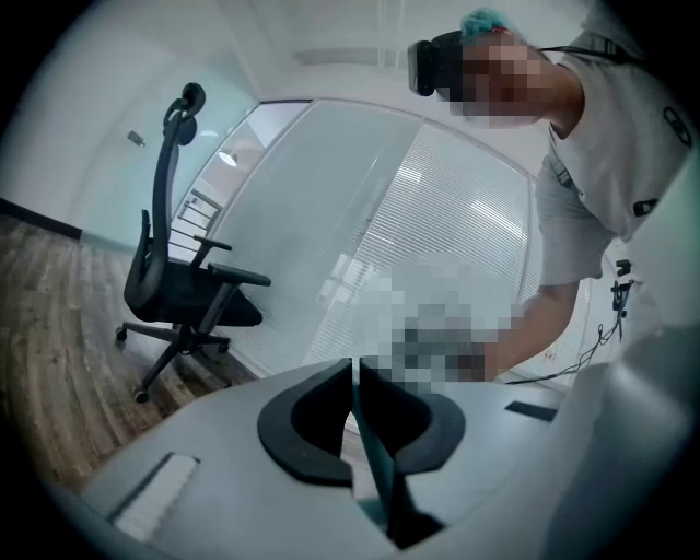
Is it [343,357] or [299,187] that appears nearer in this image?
[343,357]

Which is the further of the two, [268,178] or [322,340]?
[268,178]

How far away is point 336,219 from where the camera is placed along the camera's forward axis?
3.270 feet

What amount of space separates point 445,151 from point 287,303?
5.308 ft

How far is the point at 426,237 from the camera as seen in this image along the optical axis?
36.84 inches

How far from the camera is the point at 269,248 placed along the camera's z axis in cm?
101.4

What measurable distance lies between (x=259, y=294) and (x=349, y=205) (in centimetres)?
81.5

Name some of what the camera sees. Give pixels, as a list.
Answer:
- black office chair (181, 290)
- thin teal strip (377, 469)

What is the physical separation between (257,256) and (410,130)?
1.558 meters

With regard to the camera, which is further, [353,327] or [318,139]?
[318,139]

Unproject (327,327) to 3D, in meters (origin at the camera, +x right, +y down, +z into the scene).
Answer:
(-0.140, 0.277, 0.913)

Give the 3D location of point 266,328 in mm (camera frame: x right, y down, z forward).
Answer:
(-537, 311, 944)

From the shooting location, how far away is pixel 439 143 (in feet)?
3.345

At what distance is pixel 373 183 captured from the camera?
1.009m

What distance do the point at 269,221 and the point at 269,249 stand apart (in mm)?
212

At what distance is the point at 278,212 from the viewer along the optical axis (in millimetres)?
1044

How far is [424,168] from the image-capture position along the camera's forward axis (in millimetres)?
996

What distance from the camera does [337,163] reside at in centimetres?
105.6
